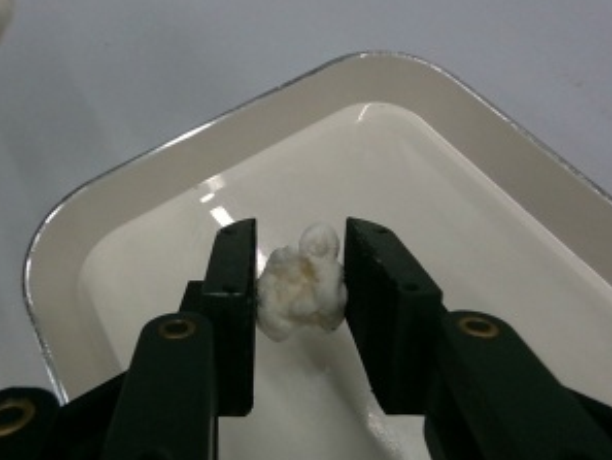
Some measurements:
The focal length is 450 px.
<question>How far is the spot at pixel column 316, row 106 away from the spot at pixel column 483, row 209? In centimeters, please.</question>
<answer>6.7 cm</answer>
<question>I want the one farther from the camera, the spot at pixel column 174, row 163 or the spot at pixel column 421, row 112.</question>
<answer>the spot at pixel column 421, row 112</answer>
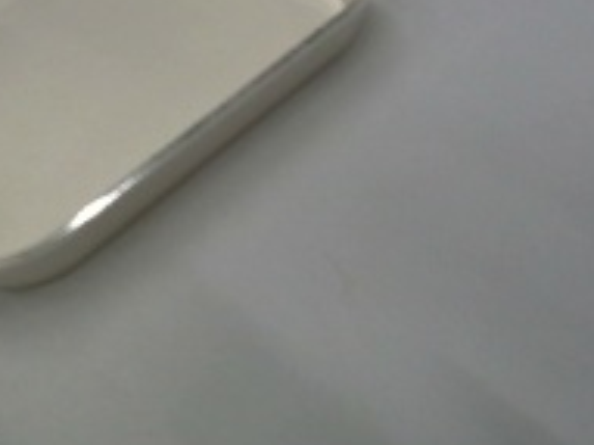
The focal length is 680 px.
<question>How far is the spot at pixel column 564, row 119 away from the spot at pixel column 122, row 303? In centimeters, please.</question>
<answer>11.5 cm</answer>
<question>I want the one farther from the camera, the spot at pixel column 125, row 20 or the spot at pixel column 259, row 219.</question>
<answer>the spot at pixel column 125, row 20</answer>
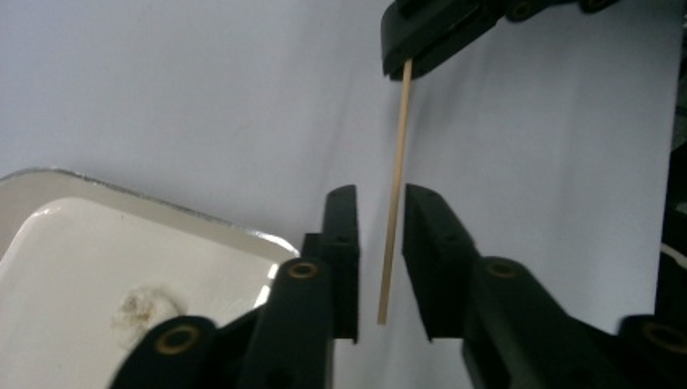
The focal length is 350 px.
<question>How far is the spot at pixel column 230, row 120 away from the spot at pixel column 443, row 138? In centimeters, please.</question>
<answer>10.0 cm</answer>
